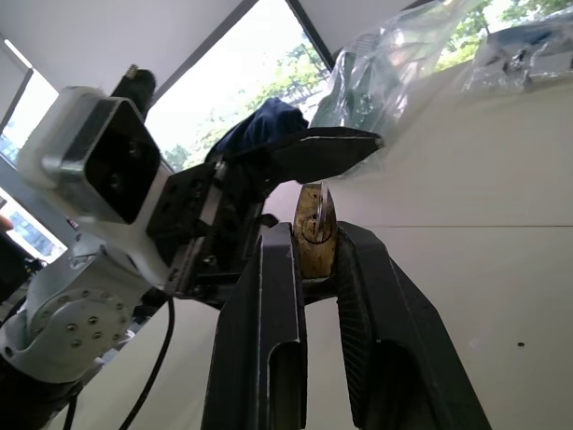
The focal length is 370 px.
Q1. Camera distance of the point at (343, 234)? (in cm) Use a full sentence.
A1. The distance from the camera to the point at (343, 234) is 9.0 cm.

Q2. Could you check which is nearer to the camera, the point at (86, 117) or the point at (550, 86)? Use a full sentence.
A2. Depth-wise, of the point at (86, 117) and the point at (550, 86), the nearer is the point at (86, 117).

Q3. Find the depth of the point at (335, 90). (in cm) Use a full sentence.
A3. In this image, the depth of the point at (335, 90) is roughly 56.4 cm.

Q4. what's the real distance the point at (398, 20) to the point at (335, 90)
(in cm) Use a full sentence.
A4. The Euclidean distance from the point at (398, 20) to the point at (335, 90) measures 14.4 cm.

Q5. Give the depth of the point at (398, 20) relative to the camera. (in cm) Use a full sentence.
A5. Looking through the camera, the point at (398, 20) is about 55.8 cm away.

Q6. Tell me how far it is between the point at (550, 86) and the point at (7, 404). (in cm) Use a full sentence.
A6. The real-world distance between the point at (550, 86) and the point at (7, 404) is approximately 48.9 cm.

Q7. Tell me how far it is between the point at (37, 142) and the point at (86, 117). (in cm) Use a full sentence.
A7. The segment joining the point at (37, 142) and the point at (86, 117) has a length of 1.9 cm.

